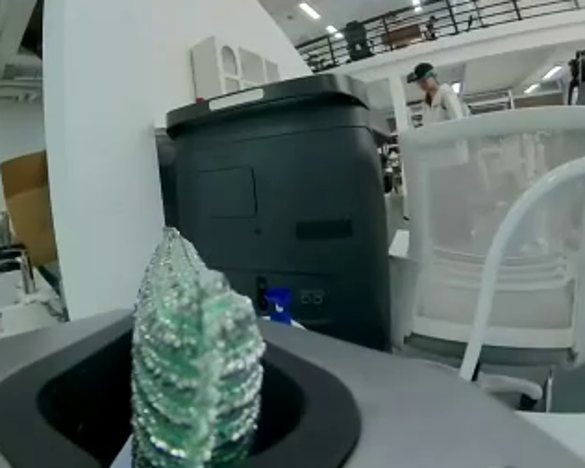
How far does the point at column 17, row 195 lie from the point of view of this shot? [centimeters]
About 100.9 cm.
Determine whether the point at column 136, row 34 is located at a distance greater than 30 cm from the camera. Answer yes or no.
Yes
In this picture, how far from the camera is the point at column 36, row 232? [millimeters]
Close to 1111 mm.
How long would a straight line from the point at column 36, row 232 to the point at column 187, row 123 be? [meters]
1.278 m or so.
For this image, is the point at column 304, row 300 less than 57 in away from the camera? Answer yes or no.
Yes
